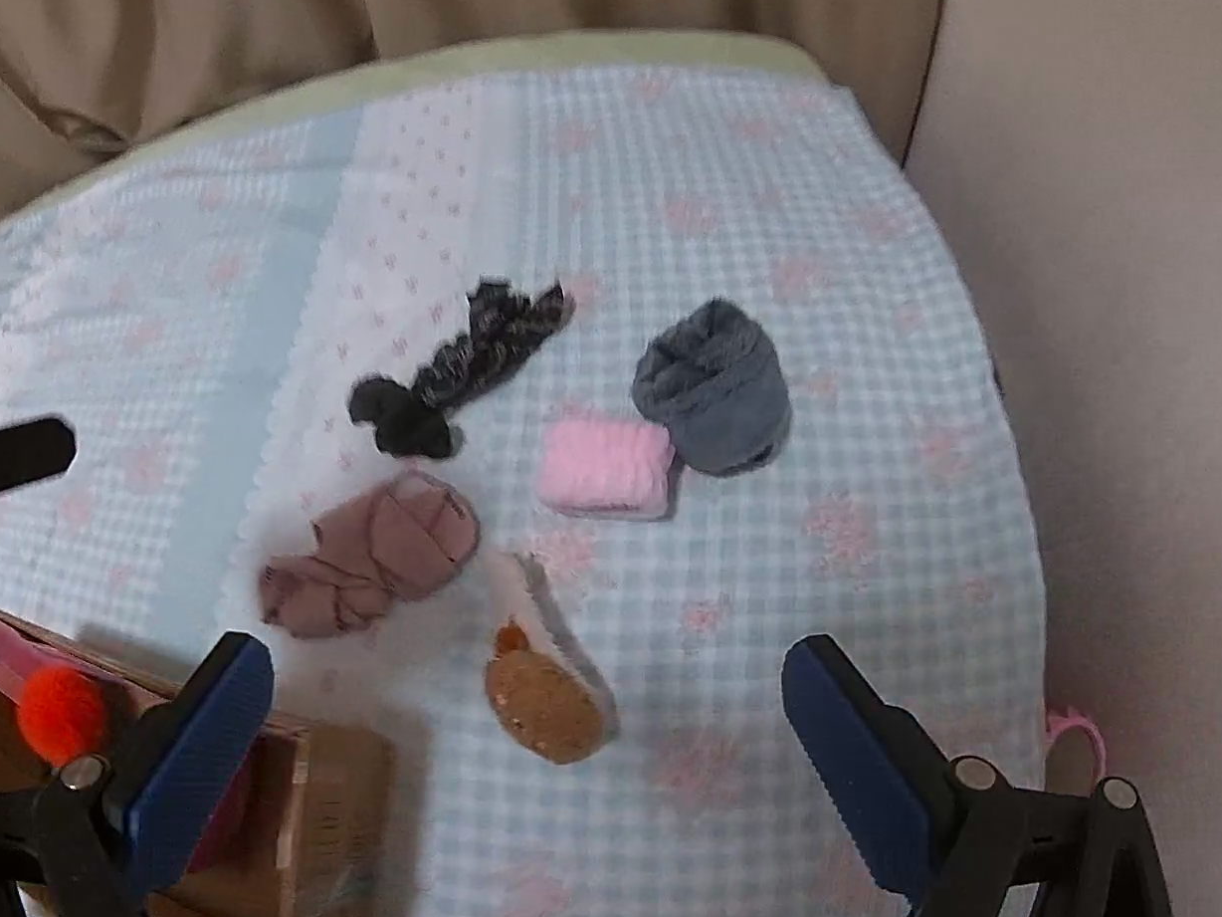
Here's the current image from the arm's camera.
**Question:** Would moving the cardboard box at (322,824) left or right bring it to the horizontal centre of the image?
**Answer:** right

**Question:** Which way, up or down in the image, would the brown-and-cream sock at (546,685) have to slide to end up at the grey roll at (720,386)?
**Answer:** up

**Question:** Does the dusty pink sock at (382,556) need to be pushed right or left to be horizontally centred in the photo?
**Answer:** right

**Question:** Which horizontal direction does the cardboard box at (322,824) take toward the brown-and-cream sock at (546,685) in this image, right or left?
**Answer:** right

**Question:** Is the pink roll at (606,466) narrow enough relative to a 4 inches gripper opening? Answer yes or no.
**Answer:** yes

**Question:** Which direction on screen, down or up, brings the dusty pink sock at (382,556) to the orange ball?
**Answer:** down

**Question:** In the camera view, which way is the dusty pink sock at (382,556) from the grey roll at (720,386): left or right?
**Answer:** left

